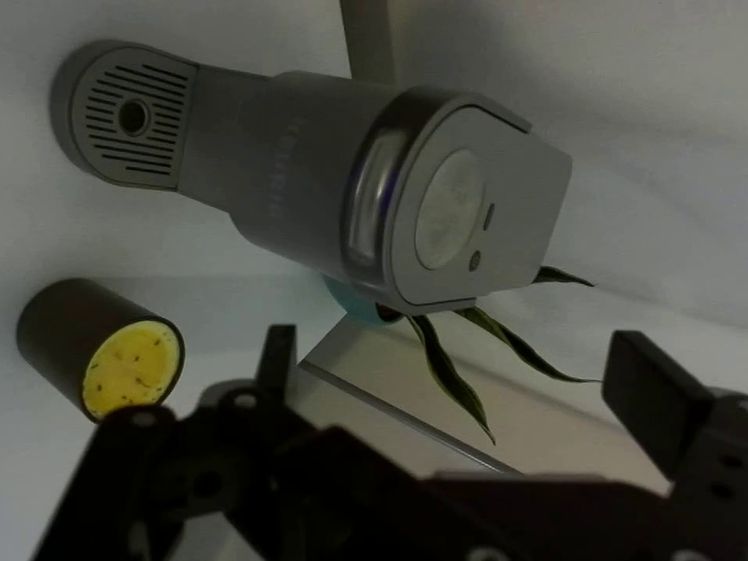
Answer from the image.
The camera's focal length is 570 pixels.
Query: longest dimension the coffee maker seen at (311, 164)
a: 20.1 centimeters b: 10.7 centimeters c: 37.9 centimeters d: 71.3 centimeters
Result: c
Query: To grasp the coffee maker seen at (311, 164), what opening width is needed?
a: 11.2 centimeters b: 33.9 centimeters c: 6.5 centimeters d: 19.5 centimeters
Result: a
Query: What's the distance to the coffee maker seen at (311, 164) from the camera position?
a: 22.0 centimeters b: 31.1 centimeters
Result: b
